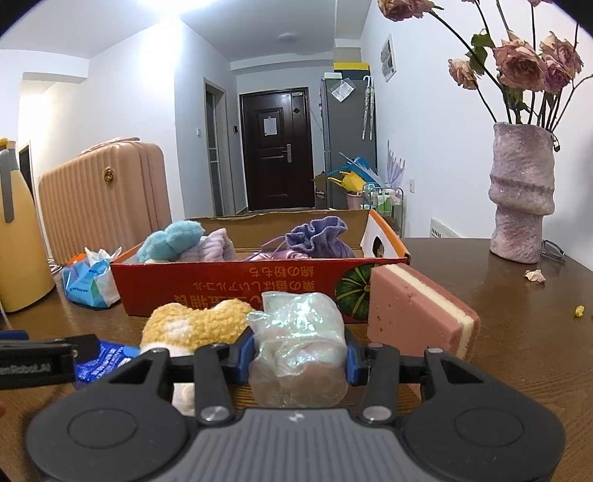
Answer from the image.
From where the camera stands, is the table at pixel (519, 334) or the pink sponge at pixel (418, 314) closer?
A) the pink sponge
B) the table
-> A
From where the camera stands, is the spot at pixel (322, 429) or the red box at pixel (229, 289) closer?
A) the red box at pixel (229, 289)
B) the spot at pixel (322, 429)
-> B
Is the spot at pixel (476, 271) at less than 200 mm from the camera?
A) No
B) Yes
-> A
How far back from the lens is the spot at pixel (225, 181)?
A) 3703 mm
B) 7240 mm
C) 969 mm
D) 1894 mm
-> A
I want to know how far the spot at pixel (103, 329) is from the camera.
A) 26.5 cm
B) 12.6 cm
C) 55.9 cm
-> A
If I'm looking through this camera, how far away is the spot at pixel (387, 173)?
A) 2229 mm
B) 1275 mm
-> A
